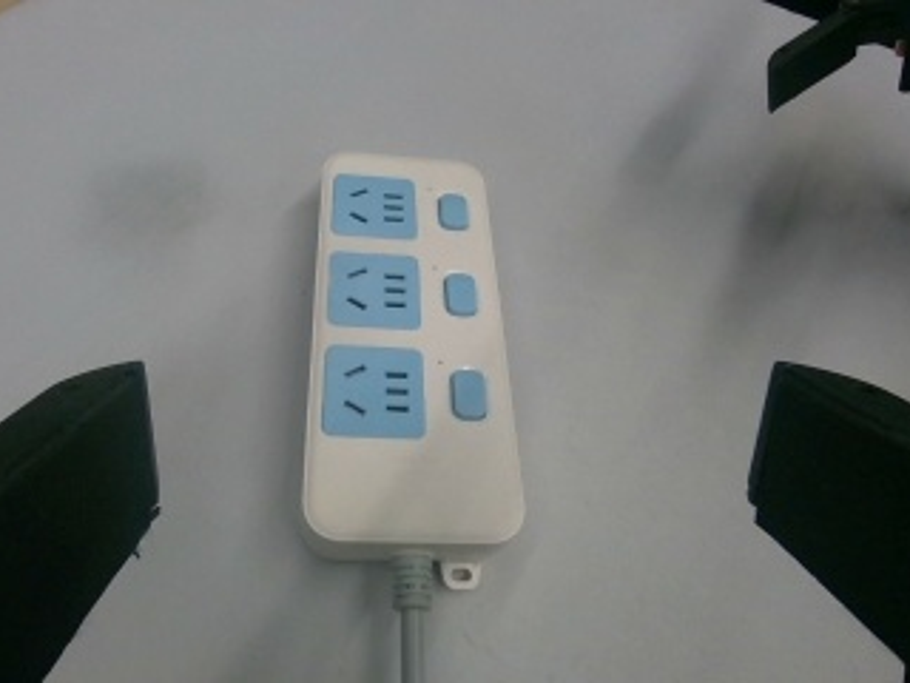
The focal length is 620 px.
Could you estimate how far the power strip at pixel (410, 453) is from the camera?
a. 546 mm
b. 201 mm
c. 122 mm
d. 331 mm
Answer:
b
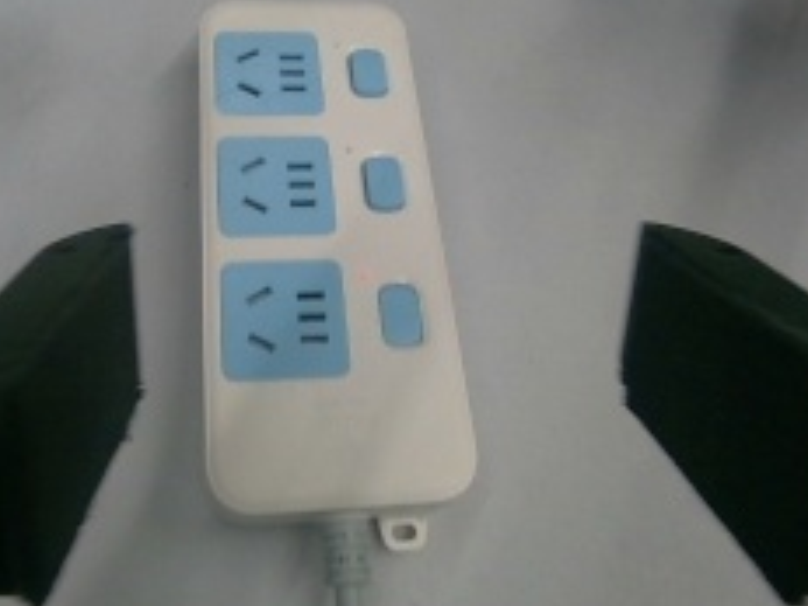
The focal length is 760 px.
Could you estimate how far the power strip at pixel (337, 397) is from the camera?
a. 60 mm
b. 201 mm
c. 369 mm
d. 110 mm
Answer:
b
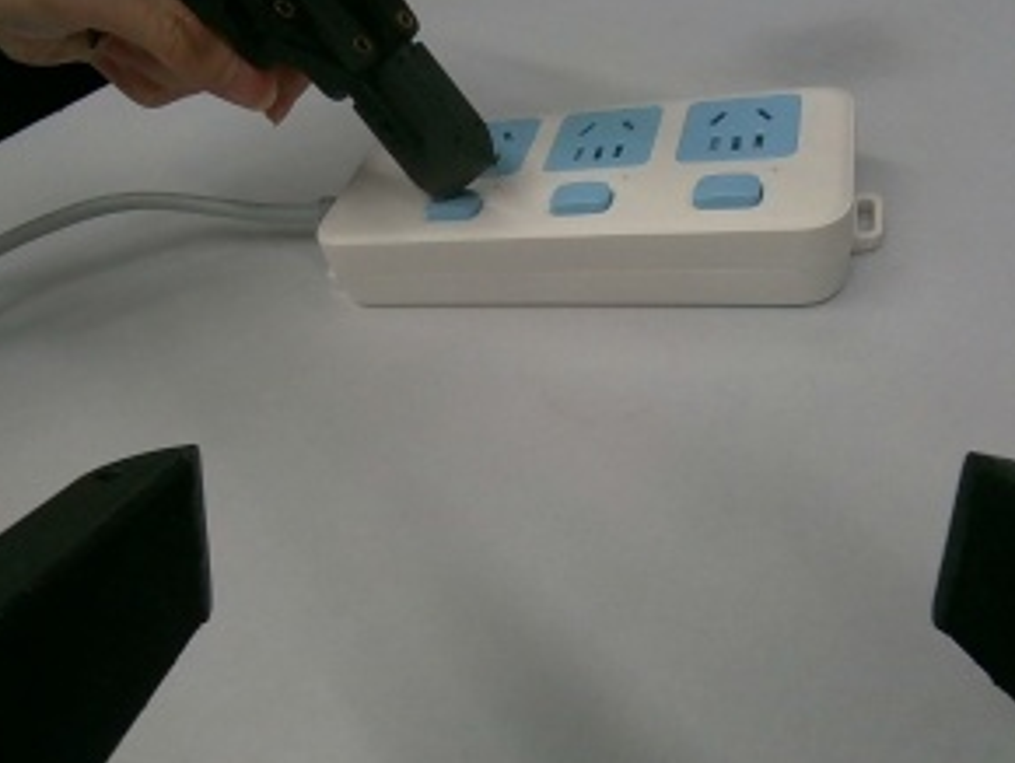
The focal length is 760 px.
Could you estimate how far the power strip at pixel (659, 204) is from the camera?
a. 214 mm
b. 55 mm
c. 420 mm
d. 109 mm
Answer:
a
